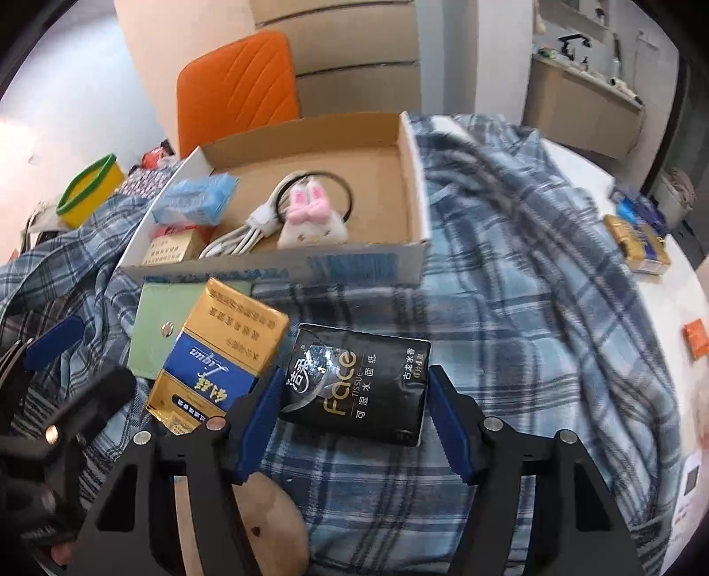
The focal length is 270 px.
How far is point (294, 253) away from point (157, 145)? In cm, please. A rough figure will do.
341 cm.
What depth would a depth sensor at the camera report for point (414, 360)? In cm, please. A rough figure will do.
11 cm.
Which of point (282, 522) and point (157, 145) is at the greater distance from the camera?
Point (157, 145).
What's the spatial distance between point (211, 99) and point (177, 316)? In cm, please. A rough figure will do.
59 cm.
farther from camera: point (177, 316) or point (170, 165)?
Point (170, 165).
